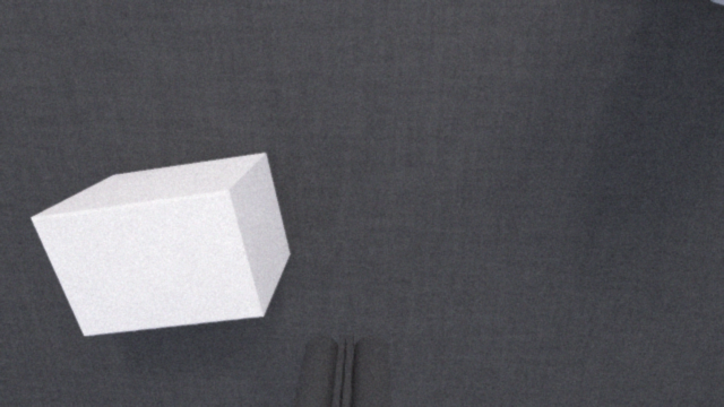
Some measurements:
Can you tell how far the point at column 723, row 228 is from the camera?
16.2 centimeters
Can you tell how far the block near column 169, row 245 is from the camera?
12.6 centimeters
Can you tell how far the point at column 278, row 300 is from the camera?
18.2 centimeters
